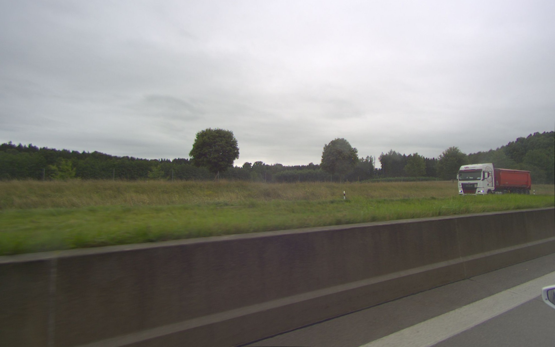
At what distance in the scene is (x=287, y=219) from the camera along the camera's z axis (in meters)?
3.88

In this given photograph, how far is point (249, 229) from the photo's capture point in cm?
303

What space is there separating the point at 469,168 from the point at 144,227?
36477mm

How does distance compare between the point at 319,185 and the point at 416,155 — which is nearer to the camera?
the point at 319,185

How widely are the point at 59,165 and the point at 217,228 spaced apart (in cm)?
3989

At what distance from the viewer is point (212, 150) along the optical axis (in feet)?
122

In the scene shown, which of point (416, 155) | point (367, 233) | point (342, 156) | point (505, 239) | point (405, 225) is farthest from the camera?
point (416, 155)

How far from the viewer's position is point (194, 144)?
3759 cm

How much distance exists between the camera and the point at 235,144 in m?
39.2

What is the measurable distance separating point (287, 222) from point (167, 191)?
949 inches

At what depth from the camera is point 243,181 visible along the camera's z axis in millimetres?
31059

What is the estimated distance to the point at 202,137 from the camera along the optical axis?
37.0 m

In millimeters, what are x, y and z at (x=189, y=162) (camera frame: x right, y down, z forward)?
(-12308, -1703, 38839)

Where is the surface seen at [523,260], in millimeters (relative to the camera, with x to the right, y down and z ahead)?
(4503, 1514, 5254)

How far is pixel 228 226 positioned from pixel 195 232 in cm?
33

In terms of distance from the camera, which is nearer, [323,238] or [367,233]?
[323,238]

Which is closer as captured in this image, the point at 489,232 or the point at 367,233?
the point at 367,233

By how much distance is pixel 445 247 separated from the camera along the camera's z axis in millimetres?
4373

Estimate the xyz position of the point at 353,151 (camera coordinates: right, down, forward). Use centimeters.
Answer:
(1248, -390, 4797)

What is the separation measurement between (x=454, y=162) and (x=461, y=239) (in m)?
80.5

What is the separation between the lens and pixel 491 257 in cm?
486

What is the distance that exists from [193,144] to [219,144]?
158 inches

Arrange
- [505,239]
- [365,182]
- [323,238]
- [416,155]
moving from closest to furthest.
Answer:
[323,238] < [505,239] < [365,182] < [416,155]
